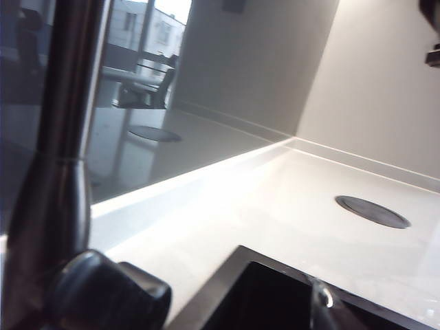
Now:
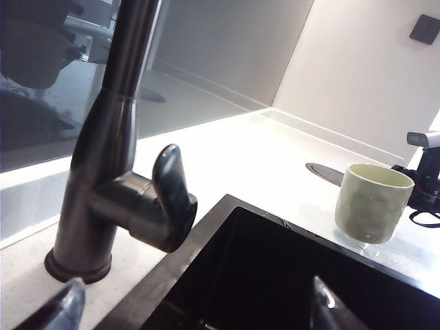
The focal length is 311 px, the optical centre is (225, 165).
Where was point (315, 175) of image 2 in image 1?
[345, 210]
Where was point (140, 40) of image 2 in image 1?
[78, 88]
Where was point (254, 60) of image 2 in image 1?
[269, 91]
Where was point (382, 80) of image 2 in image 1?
[414, 100]
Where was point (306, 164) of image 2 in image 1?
[336, 197]
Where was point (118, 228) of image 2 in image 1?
hidden
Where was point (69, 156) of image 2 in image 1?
hidden
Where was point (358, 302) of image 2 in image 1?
out of view
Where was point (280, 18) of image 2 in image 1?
[294, 46]
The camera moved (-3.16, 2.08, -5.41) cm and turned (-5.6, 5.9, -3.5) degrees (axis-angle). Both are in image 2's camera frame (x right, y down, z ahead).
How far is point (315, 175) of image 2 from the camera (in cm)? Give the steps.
Same point in image 1: (345, 210)
Lens distortion: small
Corrected for the turn = (345, 210) rotated by (5.6, -5.9, 3.5) degrees = (307, 184)
Disparity in y = 184 - 175 = 9 px, too small to triangulate
Depth: about 75.6 cm
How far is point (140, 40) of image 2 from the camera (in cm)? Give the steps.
Same point in image 1: (78, 88)
Lens distortion: small
Corrected for the turn = (78, 88) rotated by (5.6, -5.9, 3.5) degrees = (38, 39)
Disparity in x = 38 - 140 = -102 px
Pixels from centre = 38 - 225 = -187 px
Depth = (focal length * move right - pixels from centre * move ahead) / disparity = (311 * (-3.16) - (-187) * (-5.41)) / (-102) = (-982.76 - 1011.67) / (-102) = -1994.43 / (-102) = 19.6 cm
